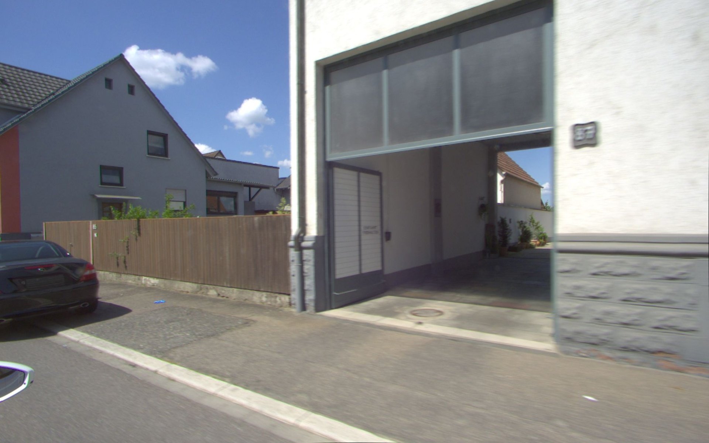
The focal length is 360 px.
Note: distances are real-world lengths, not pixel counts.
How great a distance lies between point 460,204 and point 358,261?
5.98 meters

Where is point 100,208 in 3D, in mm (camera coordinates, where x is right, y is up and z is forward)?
(-12313, 900, 17536)

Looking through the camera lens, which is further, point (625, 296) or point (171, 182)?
point (171, 182)

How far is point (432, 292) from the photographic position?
25.0 feet

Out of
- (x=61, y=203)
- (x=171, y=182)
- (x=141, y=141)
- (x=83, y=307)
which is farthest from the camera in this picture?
(x=171, y=182)

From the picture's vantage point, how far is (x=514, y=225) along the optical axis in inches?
674

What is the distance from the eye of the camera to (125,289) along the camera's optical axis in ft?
27.2

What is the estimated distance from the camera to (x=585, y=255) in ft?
12.7

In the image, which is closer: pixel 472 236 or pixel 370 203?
pixel 370 203

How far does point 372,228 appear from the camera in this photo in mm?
7303

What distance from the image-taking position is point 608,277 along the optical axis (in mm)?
3731

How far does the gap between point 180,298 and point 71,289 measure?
2.00 meters

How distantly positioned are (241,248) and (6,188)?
47.8 ft

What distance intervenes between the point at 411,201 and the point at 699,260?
613 cm

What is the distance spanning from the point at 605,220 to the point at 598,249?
1.08 feet

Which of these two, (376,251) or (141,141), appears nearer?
(376,251)

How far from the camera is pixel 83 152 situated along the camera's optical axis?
17.0m

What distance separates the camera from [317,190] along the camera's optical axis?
6017mm

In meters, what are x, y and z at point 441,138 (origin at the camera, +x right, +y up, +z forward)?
(1.19, 1.20, 5.02)

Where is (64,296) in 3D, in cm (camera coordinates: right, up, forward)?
(-443, -100, 553)

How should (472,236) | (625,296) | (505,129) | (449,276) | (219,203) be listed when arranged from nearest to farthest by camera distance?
(625,296) → (505,129) → (449,276) → (472,236) → (219,203)

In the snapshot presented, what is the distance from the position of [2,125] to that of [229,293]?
55.5 feet

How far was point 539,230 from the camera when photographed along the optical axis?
65.8 ft
